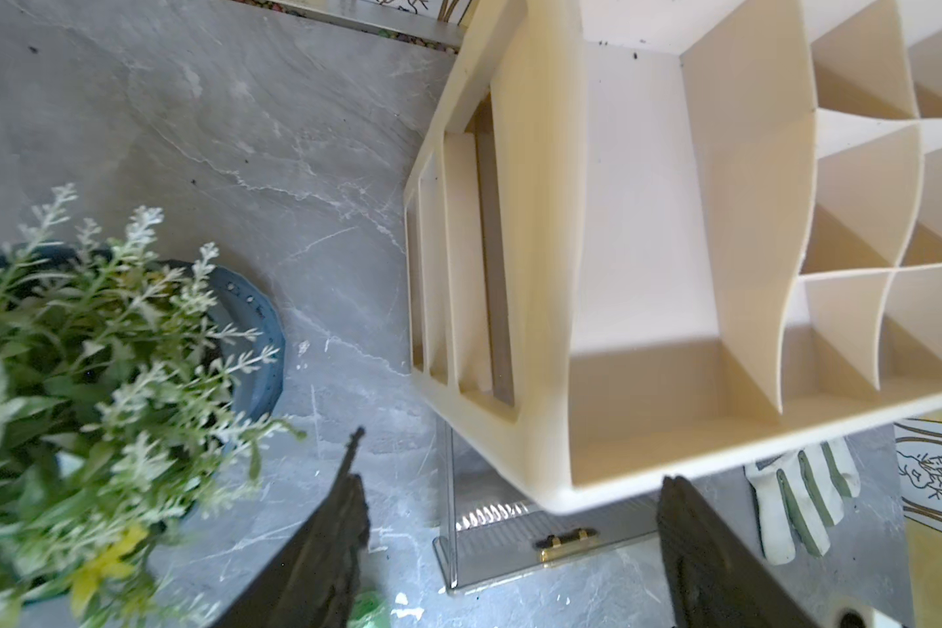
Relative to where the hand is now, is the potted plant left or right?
left

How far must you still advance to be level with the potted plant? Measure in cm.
6.1 centimetres

